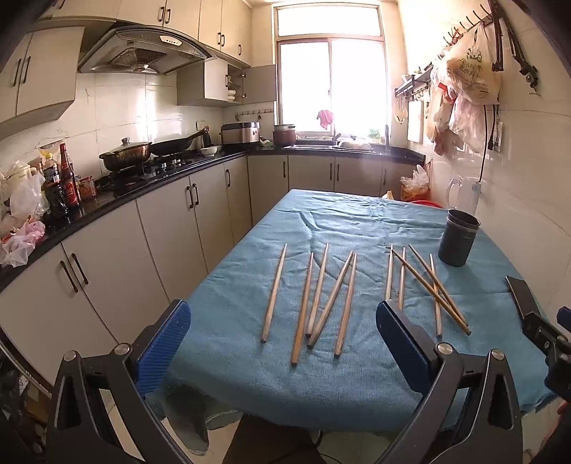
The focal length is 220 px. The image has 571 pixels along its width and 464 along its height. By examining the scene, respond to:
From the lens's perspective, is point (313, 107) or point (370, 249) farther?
point (313, 107)

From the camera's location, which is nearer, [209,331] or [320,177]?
[209,331]

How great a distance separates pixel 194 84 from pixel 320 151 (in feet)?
3.88

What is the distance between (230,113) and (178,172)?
152.2 cm

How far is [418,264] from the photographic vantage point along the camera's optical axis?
378 mm

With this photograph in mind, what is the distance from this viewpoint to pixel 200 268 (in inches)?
52.16

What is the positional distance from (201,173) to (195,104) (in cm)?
93.2

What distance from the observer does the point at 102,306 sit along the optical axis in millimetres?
619

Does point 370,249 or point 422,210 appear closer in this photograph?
point 370,249

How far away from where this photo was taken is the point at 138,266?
0.83 m

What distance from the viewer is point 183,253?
1.15 meters

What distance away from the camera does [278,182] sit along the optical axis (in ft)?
5.87

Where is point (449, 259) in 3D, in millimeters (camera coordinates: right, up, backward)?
(350, -46, -366)

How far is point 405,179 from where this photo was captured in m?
1.33

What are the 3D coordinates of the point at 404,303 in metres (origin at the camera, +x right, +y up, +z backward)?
(0.185, -0.101, -0.288)

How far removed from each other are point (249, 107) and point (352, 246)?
2.19 m

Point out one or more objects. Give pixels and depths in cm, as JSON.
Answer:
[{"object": "lidded pot", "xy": [126, 154], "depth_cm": 83.9}, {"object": "counter", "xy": [118, 195], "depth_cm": 72.5}, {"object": "wok", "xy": [177, 145], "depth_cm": 119.9}]

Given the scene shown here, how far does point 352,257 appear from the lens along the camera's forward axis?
1.345 feet
